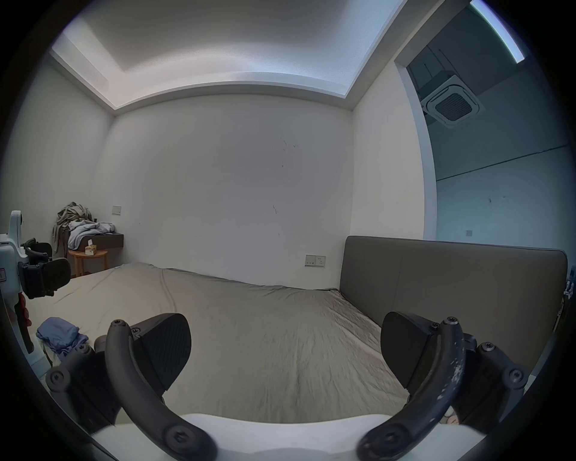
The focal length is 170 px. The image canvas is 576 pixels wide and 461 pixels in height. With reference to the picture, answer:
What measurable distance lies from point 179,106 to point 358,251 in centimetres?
234.2

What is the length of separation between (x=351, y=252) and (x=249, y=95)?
6.014 ft

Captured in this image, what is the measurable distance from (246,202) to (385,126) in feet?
4.09

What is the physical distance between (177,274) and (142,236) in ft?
1.99

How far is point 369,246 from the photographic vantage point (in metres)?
1.01

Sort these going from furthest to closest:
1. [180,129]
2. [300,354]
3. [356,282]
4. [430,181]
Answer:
[180,129]
[356,282]
[430,181]
[300,354]

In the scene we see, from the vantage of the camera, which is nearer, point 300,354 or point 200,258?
point 300,354

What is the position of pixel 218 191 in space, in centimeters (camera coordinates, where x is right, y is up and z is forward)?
(-60.6, 34.6, 136.7)

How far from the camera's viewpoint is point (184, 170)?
52.55 inches

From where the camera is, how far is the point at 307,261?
143.2cm

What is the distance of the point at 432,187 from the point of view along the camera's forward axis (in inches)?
25.34

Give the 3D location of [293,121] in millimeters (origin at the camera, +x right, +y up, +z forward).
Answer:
(48, 1060, 1425)

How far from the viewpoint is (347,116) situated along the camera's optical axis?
1.47 metres

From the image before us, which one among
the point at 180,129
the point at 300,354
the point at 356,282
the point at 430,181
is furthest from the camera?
the point at 180,129

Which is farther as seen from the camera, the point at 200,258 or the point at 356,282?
the point at 200,258

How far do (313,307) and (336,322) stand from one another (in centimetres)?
22.3

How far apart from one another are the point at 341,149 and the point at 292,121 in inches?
21.43

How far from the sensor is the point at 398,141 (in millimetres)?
821

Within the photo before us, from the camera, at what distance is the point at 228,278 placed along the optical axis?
137.4 centimetres

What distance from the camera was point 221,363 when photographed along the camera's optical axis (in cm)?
44.5

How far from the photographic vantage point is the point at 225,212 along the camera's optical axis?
1.37m

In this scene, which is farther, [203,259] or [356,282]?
[203,259]

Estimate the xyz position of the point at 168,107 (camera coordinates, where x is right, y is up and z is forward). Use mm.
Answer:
(-1392, 1430, 1299)
